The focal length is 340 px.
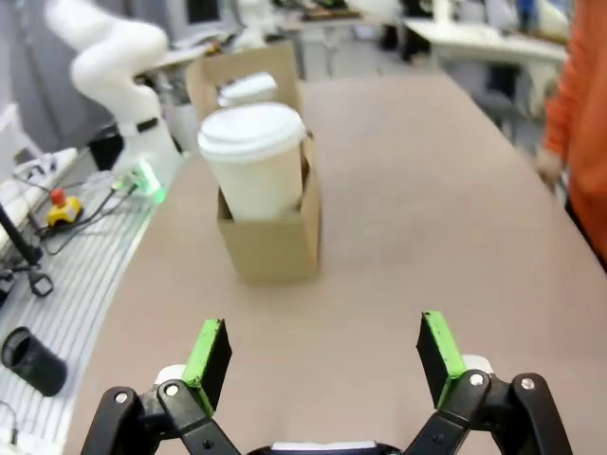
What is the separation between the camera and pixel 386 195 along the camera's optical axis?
454 mm

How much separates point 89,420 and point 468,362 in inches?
13.70

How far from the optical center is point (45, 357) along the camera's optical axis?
424 millimetres

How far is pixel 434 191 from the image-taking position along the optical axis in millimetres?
445

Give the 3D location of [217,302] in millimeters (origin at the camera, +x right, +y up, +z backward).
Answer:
(-92, -73, -359)

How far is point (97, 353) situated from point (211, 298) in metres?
0.15

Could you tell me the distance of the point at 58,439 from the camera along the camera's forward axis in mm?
377

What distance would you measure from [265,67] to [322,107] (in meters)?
0.44

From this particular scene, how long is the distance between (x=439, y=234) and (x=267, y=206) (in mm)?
209

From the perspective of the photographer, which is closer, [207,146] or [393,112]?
[207,146]

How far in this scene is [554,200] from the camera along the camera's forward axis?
39.5 centimetres

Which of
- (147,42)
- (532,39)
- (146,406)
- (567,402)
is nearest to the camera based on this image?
(146,406)

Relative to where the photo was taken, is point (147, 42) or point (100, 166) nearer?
point (147, 42)

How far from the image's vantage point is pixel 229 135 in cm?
25.2

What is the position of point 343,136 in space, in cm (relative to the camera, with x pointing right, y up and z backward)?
(7.2, 17.4, -59.7)

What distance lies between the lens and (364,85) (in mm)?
802

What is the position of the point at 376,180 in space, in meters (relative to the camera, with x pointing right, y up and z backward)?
(0.103, 0.077, -0.482)

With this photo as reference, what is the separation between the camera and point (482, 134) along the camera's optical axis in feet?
1.81

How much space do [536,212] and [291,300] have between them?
33.6 centimetres

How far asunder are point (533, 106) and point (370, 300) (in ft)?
9.89

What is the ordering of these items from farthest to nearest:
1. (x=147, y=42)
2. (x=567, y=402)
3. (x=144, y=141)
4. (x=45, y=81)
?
1. (x=45, y=81)
2. (x=144, y=141)
3. (x=147, y=42)
4. (x=567, y=402)

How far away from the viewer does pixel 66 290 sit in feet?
1.99

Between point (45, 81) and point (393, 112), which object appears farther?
point (45, 81)
